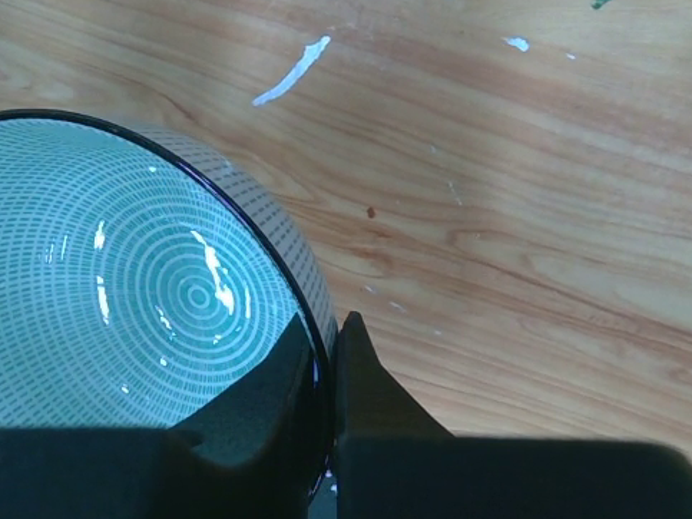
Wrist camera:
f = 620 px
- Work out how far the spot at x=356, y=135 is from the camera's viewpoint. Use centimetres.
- 20.0 cm.
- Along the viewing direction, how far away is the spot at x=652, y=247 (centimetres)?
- 18.7 cm.
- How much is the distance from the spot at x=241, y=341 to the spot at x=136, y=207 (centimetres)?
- 4.5 cm.
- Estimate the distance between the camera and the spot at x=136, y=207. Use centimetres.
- 15.9 cm.
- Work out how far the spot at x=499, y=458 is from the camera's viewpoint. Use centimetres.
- 3.3 cm.
